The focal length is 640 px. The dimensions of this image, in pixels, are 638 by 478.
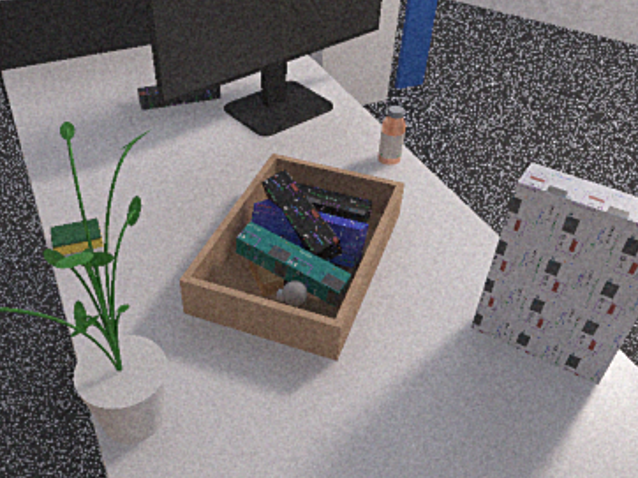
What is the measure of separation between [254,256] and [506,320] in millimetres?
402

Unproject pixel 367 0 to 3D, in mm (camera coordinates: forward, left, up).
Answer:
(1539, -110, 550)

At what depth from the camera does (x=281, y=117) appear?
148.1 centimetres

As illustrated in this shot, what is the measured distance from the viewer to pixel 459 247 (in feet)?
3.86

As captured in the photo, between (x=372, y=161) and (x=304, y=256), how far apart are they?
1.381 ft

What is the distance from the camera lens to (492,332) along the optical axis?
100.9 cm

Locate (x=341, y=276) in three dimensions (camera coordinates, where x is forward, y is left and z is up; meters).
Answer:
(1.012, -0.034, -0.058)

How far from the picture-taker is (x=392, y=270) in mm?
1121

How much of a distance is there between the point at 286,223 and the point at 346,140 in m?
0.41

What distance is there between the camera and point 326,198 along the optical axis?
120.4 cm

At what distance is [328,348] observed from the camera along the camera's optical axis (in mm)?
950

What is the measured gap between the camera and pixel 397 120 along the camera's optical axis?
4.304 ft

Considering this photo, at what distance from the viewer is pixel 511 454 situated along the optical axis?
33.82 inches

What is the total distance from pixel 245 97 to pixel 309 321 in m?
0.78

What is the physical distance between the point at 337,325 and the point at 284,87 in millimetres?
771

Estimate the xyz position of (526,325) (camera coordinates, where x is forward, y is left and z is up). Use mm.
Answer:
(967, -304, -128)

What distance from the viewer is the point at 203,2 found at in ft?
4.07
